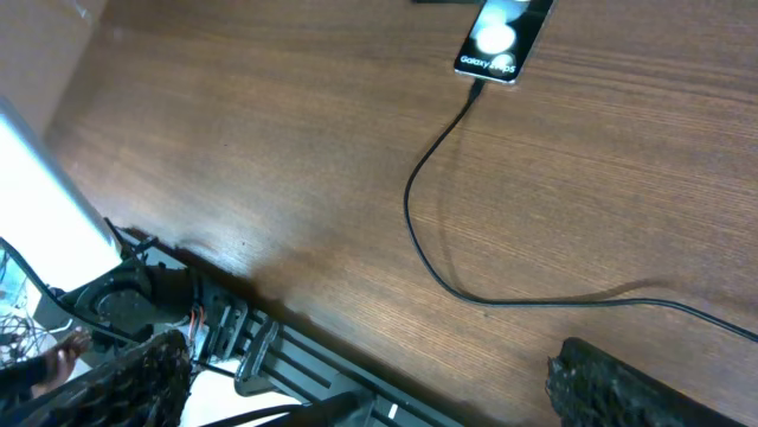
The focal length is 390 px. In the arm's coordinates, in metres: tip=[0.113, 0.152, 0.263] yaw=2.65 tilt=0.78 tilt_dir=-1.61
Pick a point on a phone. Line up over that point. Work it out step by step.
Phone: pixel (499, 43)
Where the gripper would land: (501, 326)
Offset right in the picture ~ 0.020 m
Offset up in the picture ~ 0.284 m
Picture right, in the arm's axes = (cos(yaw), sin(yaw)) = (cos(2.65), sin(2.65)) = (-0.882, 0.472)
Picture up, in the arm's axes = (-sin(yaw), cos(yaw)) = (-0.472, -0.882)
Move = offset right * picture right + offset up * picture up = 0.020 * (-0.882, 0.472) + 0.284 * (-0.472, -0.882) = (-0.152, -0.241) m
New position = tip + move = (0.113, 0.152) + (-0.152, -0.241) = (-0.039, -0.089) m
Distance to move = sqrt((-0.152)**2 + (-0.241)**2) = 0.285 m
Already lined up (within 0.02 m)? 0.285 >= 0.02, so no
